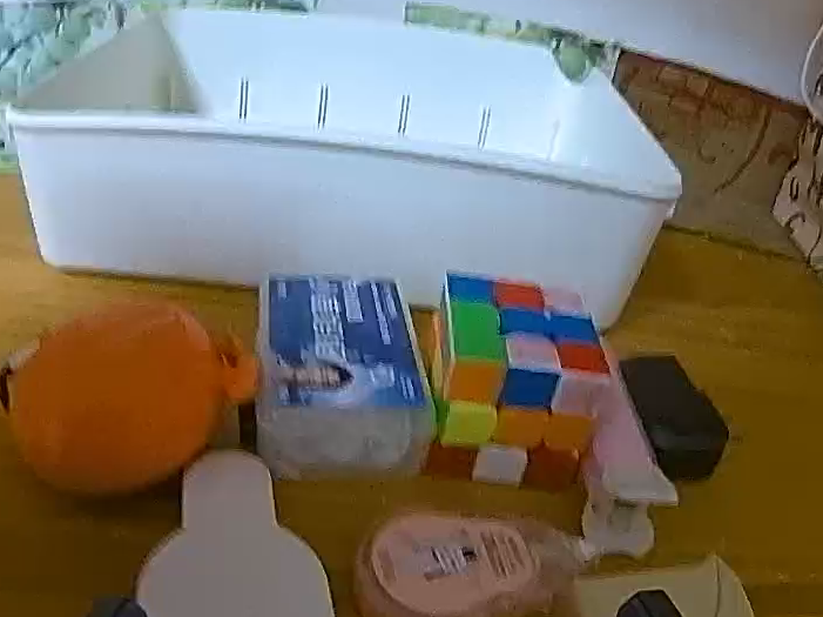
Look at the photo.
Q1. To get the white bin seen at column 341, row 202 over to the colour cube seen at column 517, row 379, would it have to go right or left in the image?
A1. right

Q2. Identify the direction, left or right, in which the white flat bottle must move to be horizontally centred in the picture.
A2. right

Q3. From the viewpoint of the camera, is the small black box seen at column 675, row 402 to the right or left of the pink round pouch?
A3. right

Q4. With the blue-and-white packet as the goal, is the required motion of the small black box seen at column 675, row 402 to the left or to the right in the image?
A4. left

